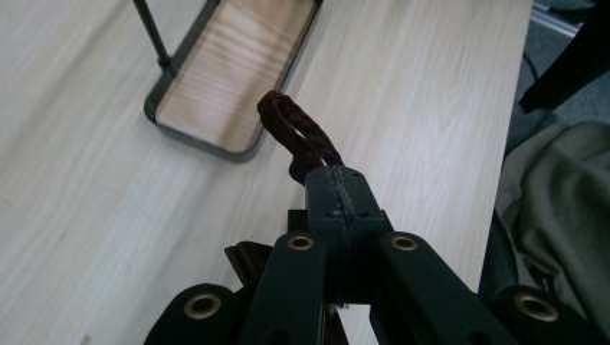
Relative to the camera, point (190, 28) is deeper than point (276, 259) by 23.0 cm.
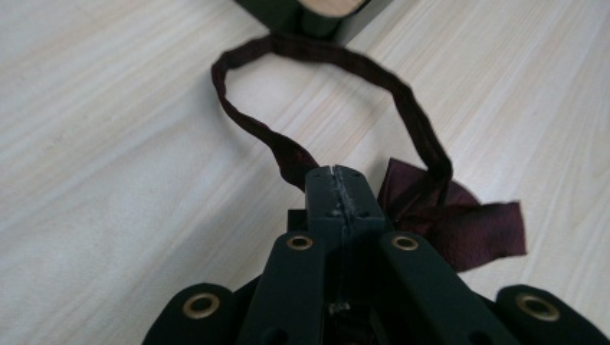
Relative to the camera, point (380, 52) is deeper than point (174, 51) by 2.6 cm.
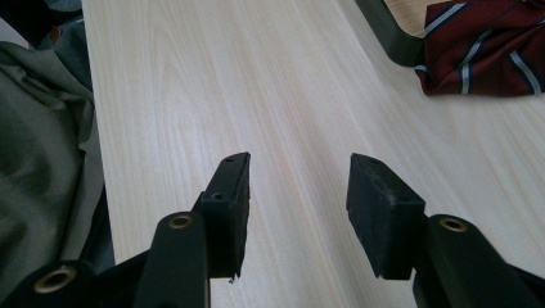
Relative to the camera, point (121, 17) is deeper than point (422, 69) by 7.4 cm.
